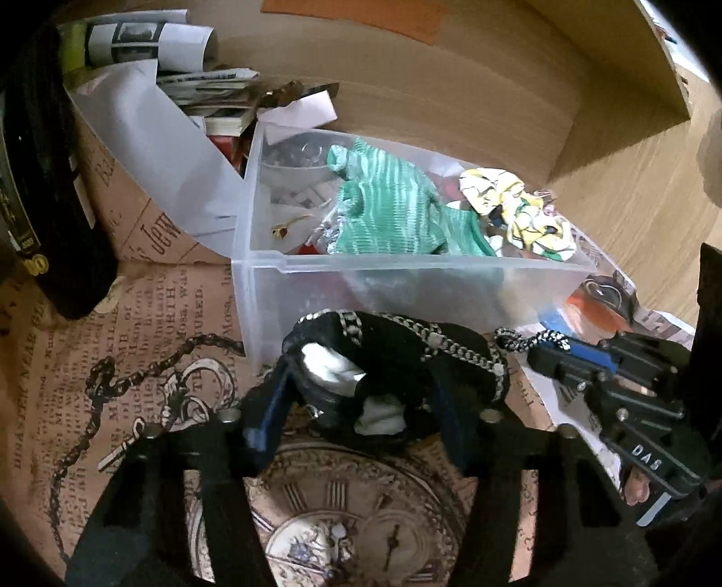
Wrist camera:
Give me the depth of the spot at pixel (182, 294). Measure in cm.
15.4

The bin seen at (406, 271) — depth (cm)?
10.1

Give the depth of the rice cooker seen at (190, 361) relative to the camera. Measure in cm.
not in frame

